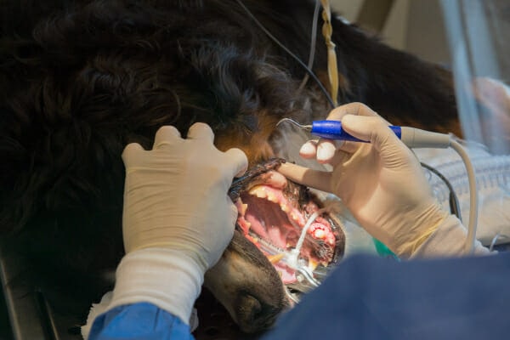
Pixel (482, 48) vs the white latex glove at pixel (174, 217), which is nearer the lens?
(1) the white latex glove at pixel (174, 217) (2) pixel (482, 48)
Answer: 1
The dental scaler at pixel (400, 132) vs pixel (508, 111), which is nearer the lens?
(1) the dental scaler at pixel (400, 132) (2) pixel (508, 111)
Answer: 1
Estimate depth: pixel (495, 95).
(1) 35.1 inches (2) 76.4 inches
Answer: 1
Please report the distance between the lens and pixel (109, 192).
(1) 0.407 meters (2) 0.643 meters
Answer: 2
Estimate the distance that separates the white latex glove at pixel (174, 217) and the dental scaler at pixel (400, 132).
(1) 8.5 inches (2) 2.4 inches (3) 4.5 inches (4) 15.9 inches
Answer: 1
